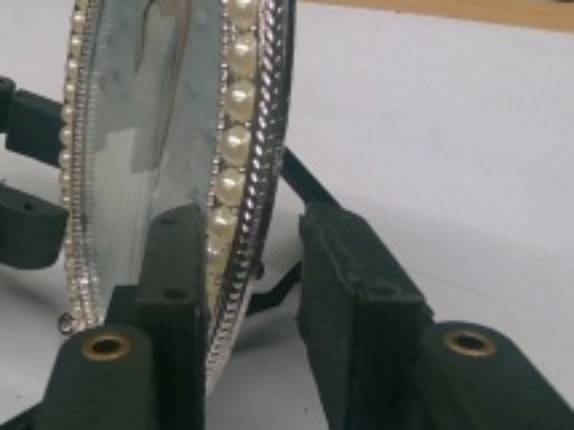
Prompt: Which lies at a shorter distance from the camera: the spot at [452, 1] or the spot at [268, 17]?
Response: spot at [268, 17]

Prompt: For the spot at [335, 38] and the spot at [262, 377], whose distance to the camera is larger?
Response: spot at [335, 38]

Prompt: Which sits in front relative to the camera, the spot at [164, 174] or the spot at [543, 52]?
Response: spot at [164, 174]

Prompt: How far does the spot at [220, 196] lie from the point of view of this shot (inches)? Number only.
Response: 3.9

Prompt: Please give distance of the spot at [452, 1] from the spot at [164, 174]. Use inches. Number only.
Response: 15.4

Prompt: What is the Euclidean distance between the spot at [262, 377] and the spot at [220, 196] (inches)? Number only.
Response: 4.7

